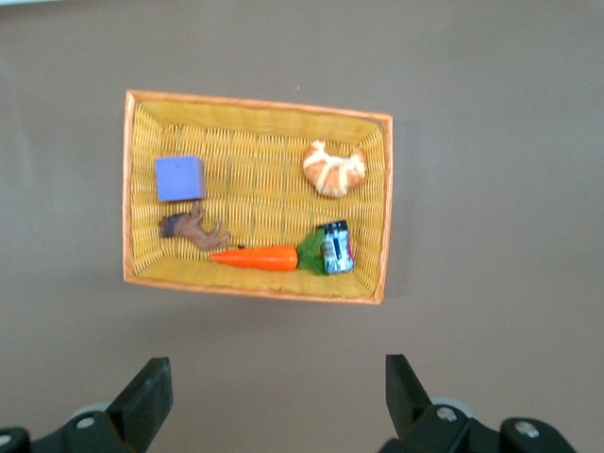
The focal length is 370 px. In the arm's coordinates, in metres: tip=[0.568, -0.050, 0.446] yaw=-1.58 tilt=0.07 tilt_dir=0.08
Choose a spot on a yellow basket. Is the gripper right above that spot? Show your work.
Yellow basket: at (256, 102)
Where the gripper would land: (296, 252)
Gap right in the picture ≈ -0.055 m
Gap up in the picture ≈ 0.224 m
Picture right, in the arm's axes = (cos(yaw), sin(yaw)) = (cos(-1.58), sin(-1.58)) = (-0.009, -1.000)
Picture up, in the arm's axes = (-sin(yaw), cos(yaw)) = (1.000, -0.009)
Move = gap right × picture right + gap up × picture up = -0.055 × (-0.009, -1.000) + 0.224 × (1.000, -0.009) = (0.224, 0.053) m
Target = tip + move = (0.568, -0.050) + (0.224, 0.053) = (0.792, 0.003) m
Distance to move = √(0.224² + 0.053²) = 0.230 m
Lined up (within 0.02 m)? 0.230 ≥ 0.02, so no
